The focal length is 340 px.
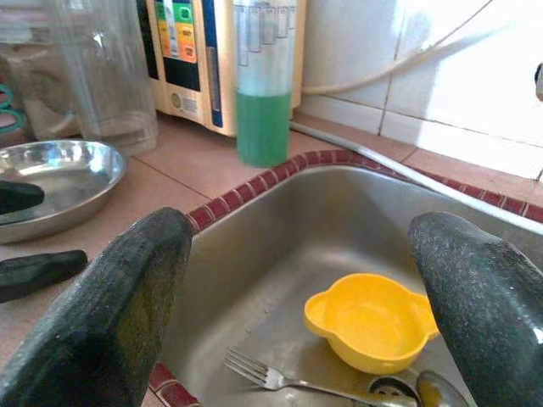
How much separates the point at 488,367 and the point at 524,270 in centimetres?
2.0

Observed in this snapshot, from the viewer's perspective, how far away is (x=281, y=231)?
0.419m

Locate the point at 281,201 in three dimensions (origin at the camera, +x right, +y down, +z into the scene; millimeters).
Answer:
(11, 2, 398)

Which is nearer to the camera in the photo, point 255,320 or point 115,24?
point 115,24

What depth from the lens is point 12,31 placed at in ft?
1.162

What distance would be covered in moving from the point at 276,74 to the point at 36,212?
259 millimetres

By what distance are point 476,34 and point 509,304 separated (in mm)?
403

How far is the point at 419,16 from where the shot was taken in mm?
391

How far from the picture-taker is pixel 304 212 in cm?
43.3

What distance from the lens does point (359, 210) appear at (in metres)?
0.432

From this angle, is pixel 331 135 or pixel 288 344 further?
pixel 331 135

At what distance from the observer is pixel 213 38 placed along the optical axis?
14.02 inches

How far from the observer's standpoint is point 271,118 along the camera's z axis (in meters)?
0.359

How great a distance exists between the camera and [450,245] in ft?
0.259

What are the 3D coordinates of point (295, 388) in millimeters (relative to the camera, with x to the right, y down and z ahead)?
(24, 189, 339)

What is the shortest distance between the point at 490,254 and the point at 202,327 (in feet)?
1.105

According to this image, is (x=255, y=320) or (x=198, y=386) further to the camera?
(x=255, y=320)
